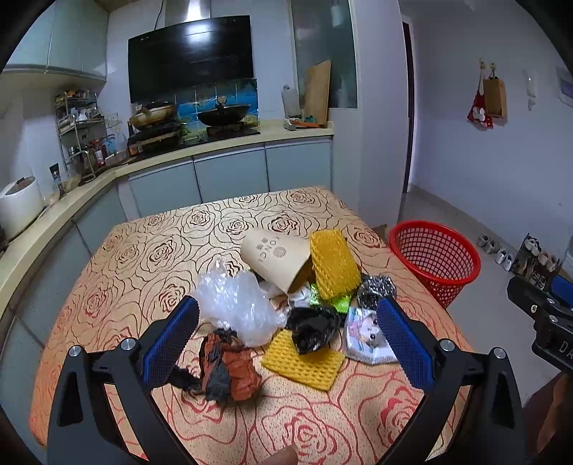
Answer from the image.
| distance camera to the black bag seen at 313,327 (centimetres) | 17.8 |
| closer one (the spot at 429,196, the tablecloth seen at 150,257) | tablecloth seen at 150,257 |
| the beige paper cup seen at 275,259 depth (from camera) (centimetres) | 25.4 |
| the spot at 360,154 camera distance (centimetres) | 94.1 |
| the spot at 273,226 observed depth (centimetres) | 44.9 |
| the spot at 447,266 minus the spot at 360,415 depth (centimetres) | 27.1 |
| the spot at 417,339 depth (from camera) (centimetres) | 6.9 |
